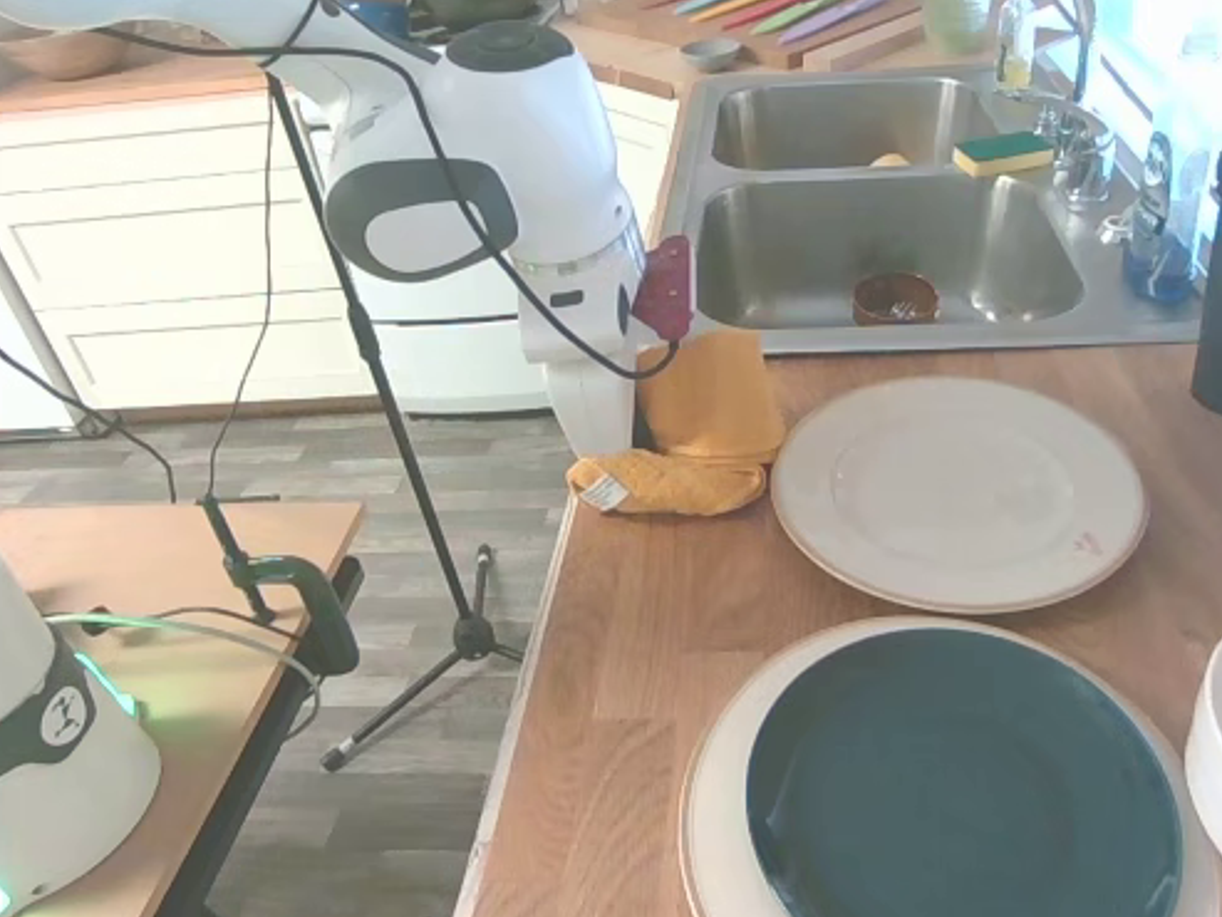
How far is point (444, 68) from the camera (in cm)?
54.0
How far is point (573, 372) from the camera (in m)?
0.603
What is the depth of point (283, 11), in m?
0.579
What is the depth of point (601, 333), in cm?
58.6
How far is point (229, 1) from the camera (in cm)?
56.3
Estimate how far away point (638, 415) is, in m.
0.731
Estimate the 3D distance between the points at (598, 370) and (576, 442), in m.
0.057
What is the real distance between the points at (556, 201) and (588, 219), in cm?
2.7
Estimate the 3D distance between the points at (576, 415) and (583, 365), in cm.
3.4
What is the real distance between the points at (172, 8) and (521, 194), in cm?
21.7
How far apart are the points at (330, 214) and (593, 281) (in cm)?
15.8
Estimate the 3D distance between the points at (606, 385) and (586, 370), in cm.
1.5
